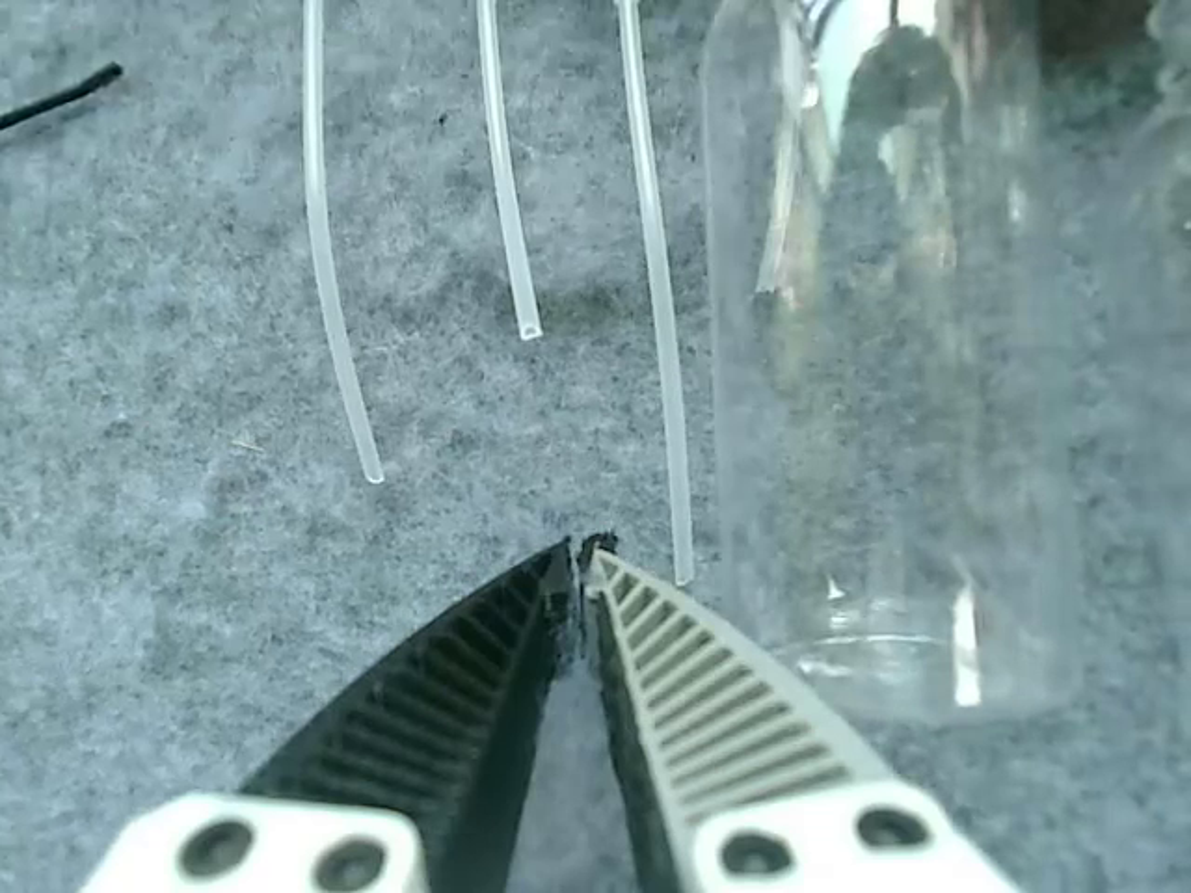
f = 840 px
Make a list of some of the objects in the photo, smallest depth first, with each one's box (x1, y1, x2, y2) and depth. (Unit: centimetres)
clear plastic bottle: [1100, 0, 1191, 729]; 12.0 cm
clear plastic bottle: [703, 0, 1079, 722]; 12.7 cm
translucent plastic tube: [756, 17, 800, 292]; 13.0 cm
translucent plastic tube: [618, 0, 694, 586]; 13.4 cm
translucent plastic tube: [303, 0, 383, 484]; 14.6 cm
black cable: [0, 63, 123, 130]; 15.3 cm

